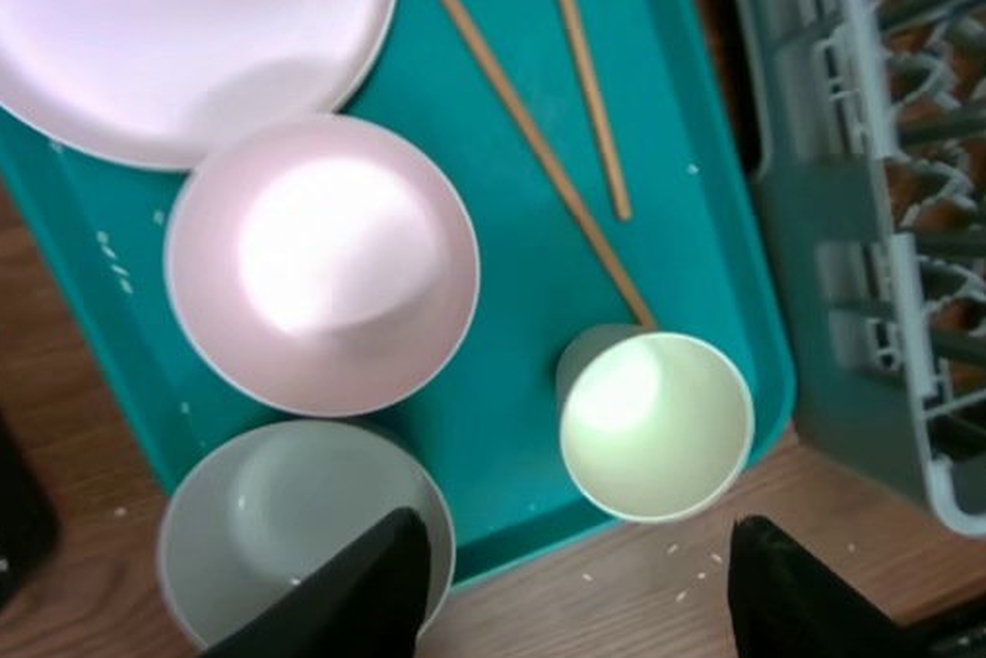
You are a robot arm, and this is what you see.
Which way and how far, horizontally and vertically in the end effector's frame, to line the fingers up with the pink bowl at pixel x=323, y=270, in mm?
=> Move 119mm to the left and 36mm down.
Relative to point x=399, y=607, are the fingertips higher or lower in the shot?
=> The fingertips are higher in the shot.
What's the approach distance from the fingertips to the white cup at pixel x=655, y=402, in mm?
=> Around 166mm to go.
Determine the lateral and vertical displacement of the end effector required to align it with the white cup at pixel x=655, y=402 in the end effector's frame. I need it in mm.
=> It's 33mm to the right and 85mm down.
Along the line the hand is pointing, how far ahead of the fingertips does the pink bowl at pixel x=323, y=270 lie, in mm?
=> About 200mm, forward only.
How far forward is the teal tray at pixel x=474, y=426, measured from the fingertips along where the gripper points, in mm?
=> 191mm or so.
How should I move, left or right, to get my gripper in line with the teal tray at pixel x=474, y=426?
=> Left.
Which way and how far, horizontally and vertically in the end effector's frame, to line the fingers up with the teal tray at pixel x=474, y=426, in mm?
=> Shift 54mm to the left and 117mm down.
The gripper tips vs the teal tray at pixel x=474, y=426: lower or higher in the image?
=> The gripper tips are lower in the image.
